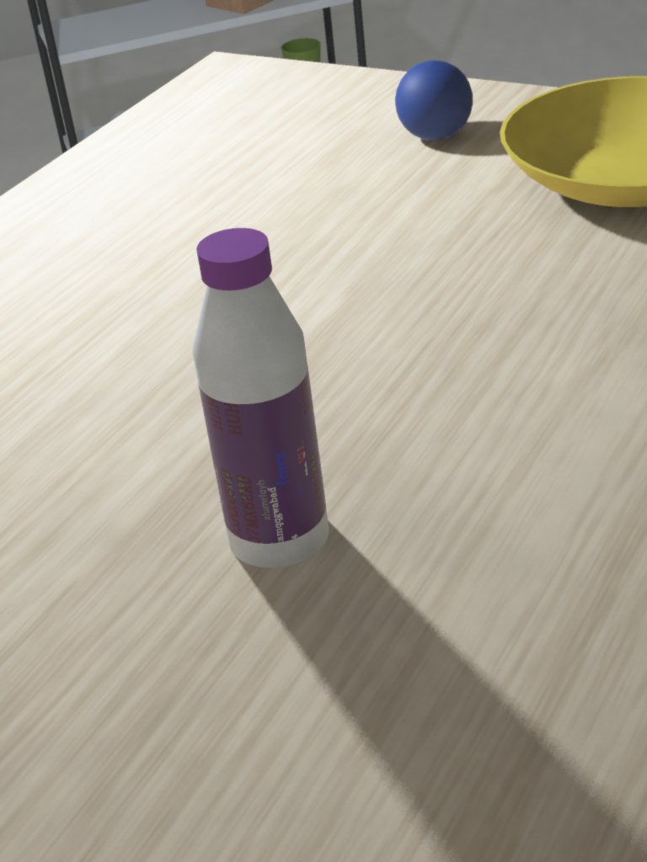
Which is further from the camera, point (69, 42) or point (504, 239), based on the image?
point (69, 42)

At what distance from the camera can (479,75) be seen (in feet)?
10.63

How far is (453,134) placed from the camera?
981 mm

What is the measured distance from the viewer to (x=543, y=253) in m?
0.84

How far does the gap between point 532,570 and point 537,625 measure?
3.6cm

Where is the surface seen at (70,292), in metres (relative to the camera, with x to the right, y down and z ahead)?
(-0.162, -0.089, 0.864)

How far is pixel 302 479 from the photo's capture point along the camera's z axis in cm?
60.7

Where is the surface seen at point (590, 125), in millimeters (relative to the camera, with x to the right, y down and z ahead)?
(189, -216, 956)

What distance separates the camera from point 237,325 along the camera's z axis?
560 millimetres

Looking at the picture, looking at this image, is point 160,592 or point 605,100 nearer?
point 160,592

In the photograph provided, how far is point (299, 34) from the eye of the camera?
11.810 feet

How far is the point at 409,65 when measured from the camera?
3340 mm

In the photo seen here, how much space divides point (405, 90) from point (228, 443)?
45.9cm

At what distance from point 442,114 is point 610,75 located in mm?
2358

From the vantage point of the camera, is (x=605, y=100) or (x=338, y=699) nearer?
(x=338, y=699)

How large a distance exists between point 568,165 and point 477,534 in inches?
15.23

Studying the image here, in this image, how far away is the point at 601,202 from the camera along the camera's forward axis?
85.2 centimetres

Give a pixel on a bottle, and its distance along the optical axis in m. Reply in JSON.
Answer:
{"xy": [258, 405], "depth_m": 0.575}
